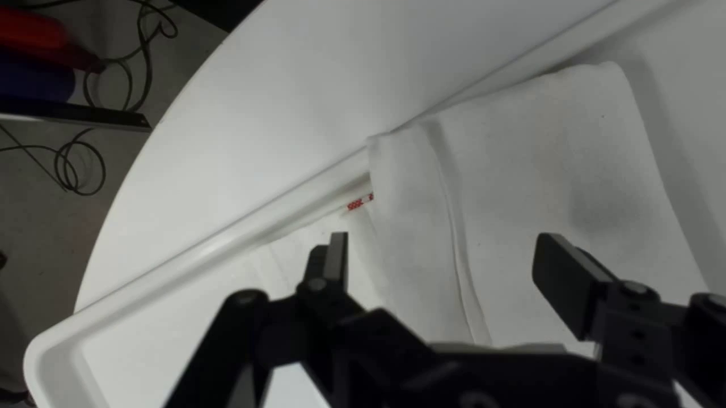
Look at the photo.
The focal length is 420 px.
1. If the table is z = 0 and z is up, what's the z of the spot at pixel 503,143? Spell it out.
Two centimetres.
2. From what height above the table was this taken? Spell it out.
Twenty-five centimetres.
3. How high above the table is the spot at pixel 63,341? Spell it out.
Two centimetres.
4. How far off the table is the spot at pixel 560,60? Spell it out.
Two centimetres.
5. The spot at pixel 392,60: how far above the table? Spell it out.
Zero centimetres.
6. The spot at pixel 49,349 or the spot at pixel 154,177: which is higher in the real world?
The spot at pixel 49,349.
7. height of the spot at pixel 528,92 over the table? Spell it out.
Two centimetres.
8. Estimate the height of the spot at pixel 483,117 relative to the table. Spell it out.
Two centimetres.
